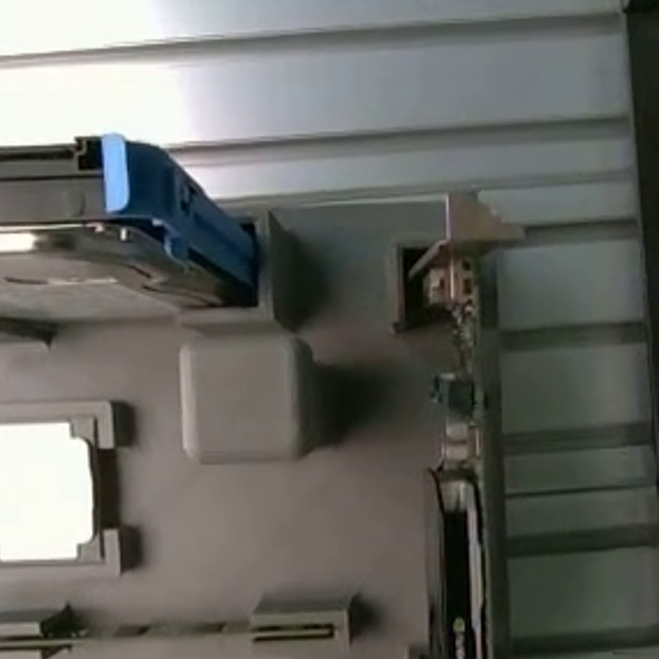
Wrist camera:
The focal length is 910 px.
In the real world, how wide is the grey block at 246,378? (Unit: centimeters)
3.0

What depth does the camera see the grey block at 246,378 at? (Unit: centimeters)
20.6

